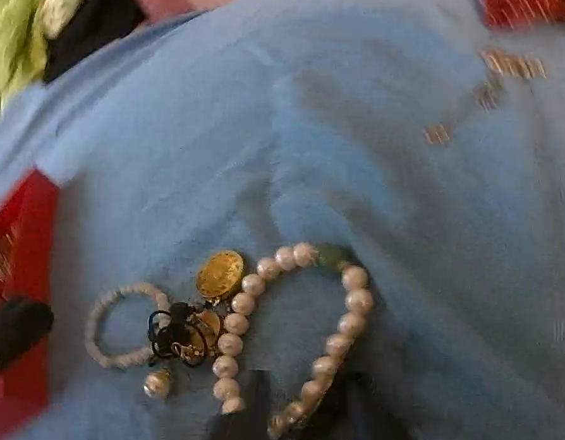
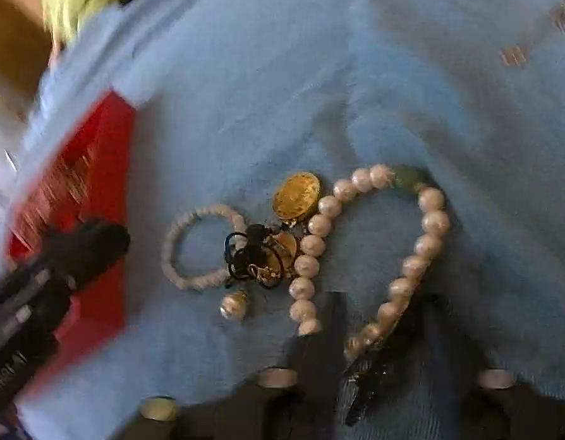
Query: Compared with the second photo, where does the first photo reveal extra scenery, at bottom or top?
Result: top
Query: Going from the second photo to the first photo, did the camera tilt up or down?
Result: up
